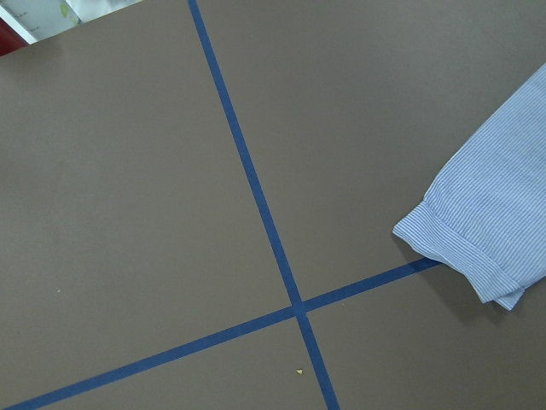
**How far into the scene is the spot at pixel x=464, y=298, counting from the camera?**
35.1cm

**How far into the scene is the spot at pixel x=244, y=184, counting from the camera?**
40.2cm

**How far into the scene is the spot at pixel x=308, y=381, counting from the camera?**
34.6cm

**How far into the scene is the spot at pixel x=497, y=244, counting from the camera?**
35.2cm

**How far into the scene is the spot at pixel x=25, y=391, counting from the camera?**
37.2cm

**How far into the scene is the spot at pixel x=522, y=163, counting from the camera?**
37.1cm

